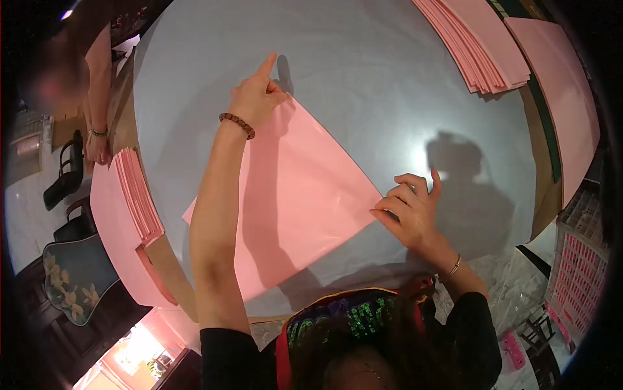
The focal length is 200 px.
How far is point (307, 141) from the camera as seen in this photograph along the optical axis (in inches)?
11.78

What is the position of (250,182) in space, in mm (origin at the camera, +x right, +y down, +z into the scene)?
(-107, -27, 338)

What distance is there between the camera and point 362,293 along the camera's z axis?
0.851 feet

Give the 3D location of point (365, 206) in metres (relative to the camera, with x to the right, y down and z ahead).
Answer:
(0.085, 0.014, 0.309)

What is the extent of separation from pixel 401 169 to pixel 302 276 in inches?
10.44

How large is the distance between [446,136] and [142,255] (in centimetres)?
91.6

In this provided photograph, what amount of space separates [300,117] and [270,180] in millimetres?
115

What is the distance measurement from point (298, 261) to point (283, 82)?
1.015ft

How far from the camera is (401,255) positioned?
318mm

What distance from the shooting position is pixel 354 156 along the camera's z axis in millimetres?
294

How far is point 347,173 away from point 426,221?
141 mm

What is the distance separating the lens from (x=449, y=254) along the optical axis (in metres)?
0.25

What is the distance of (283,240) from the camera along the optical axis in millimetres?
350

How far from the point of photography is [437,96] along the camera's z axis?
238 mm

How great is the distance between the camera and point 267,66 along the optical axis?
9.44 inches

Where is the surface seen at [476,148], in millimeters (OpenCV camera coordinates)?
(276, -82, 243)

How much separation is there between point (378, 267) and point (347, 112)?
0.27m

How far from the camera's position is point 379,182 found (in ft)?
0.97
